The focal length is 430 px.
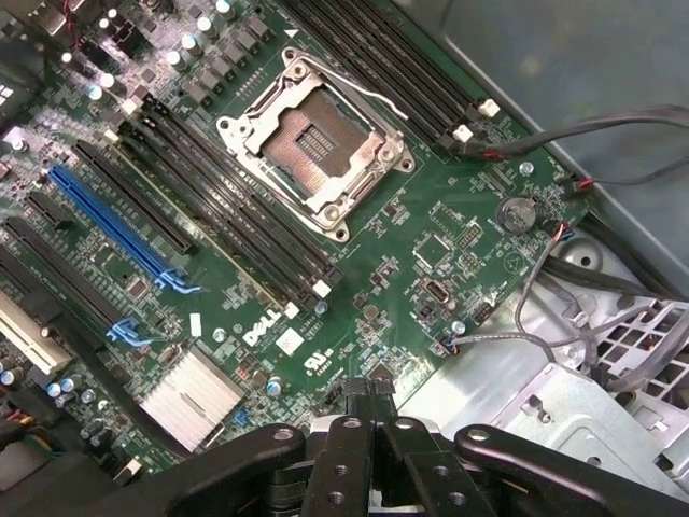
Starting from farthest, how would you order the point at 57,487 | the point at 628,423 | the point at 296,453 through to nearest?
the point at 57,487, the point at 628,423, the point at 296,453

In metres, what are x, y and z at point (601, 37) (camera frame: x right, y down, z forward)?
(0.100, -0.088, 0.163)

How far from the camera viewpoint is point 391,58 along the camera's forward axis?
24.3 cm

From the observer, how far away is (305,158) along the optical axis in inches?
9.70

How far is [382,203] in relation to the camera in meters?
0.25

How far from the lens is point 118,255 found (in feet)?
0.82

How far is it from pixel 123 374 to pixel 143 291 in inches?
2.03

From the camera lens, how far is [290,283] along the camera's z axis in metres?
0.24

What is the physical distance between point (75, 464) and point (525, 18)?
31.0 centimetres

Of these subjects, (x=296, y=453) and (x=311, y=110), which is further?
(x=311, y=110)

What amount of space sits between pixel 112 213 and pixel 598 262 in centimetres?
29.7

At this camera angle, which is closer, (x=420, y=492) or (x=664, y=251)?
(x=420, y=492)

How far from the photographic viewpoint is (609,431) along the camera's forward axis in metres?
0.17

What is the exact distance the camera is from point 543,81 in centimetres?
20.8

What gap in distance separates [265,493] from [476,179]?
0.21 m

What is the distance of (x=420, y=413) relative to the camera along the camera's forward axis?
10.49 inches

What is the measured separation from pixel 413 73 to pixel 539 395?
18.3 centimetres

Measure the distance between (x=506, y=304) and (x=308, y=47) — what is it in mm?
193

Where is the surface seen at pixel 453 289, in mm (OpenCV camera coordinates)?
(65, 15, 249)

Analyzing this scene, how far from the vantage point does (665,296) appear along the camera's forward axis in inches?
10.22

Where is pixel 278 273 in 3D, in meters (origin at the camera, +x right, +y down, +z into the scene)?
(-0.037, 0.005, 0.244)

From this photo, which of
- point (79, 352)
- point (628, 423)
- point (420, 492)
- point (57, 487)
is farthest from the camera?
point (79, 352)

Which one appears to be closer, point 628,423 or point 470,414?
point 628,423
